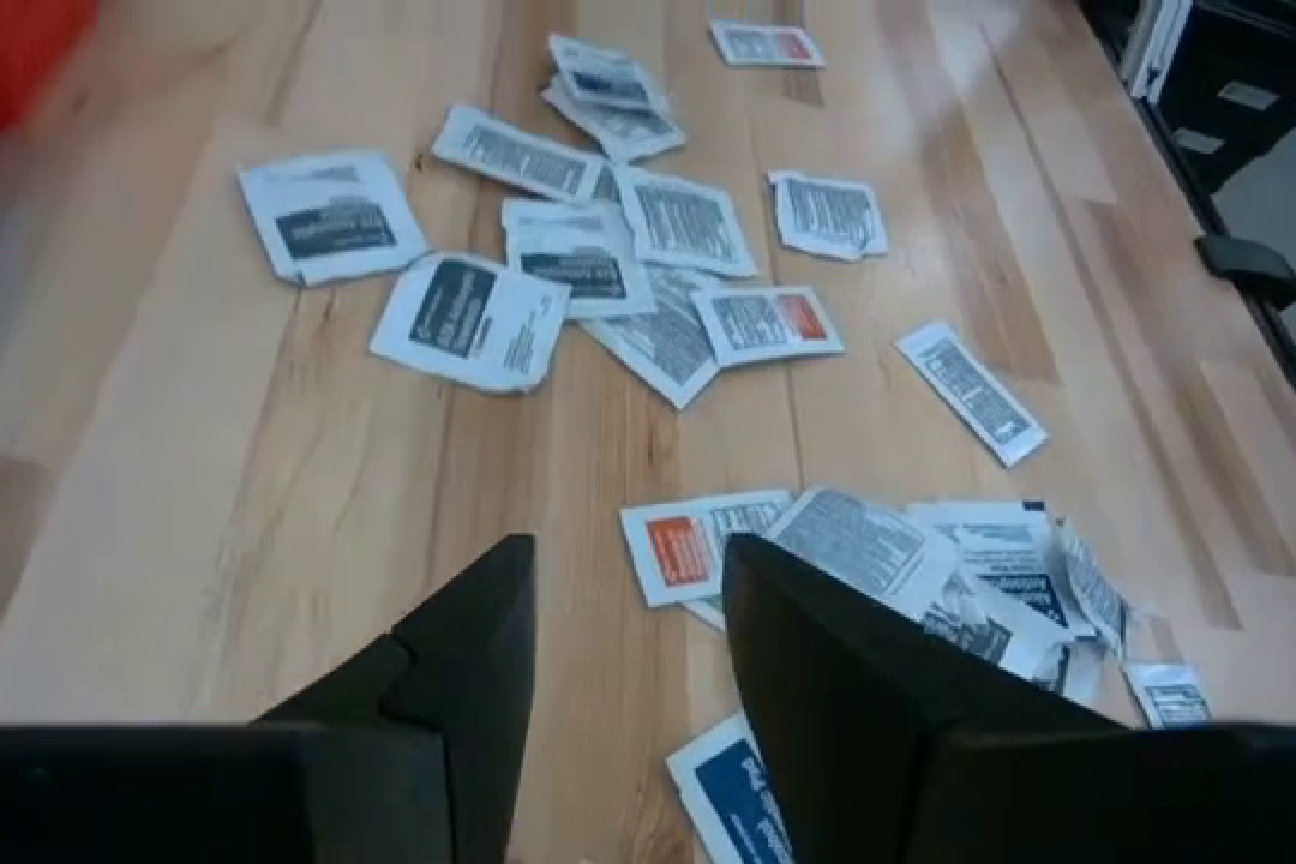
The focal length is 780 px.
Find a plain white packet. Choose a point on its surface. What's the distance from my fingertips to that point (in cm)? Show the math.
Where the fingertips would meet: at (636, 575), depth ≈ 11.0 cm
Plain white packet: at (471, 325), depth ≈ 26.1 cm
Ahead = object depth - fingertip depth = 26.1 - 11.0 = 15.1 cm
Right of the fingertips ≈ -4.1 cm
Down from the fingertips ≈ -5.7 cm
Straight-line distance = sqrt(ahead^2 + right^2 + down^2) = sqrt(15.1^2 + (-4.1)^2 + (-5.7)^2) = 16.7 cm
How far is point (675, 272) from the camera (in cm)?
29.6
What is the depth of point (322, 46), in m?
0.32
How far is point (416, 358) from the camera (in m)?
0.25
